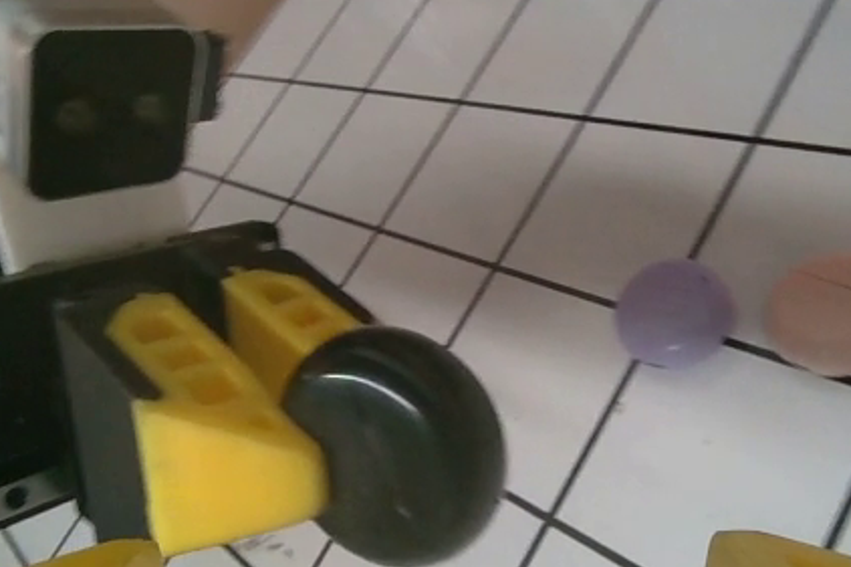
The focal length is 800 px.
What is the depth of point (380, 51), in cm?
60.4
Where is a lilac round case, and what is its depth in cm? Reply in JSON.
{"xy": [674, 311], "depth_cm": 33.0}
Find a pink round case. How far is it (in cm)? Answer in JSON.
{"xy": [841, 315], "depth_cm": 29.1}
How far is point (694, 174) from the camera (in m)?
0.38
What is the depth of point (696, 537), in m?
0.30
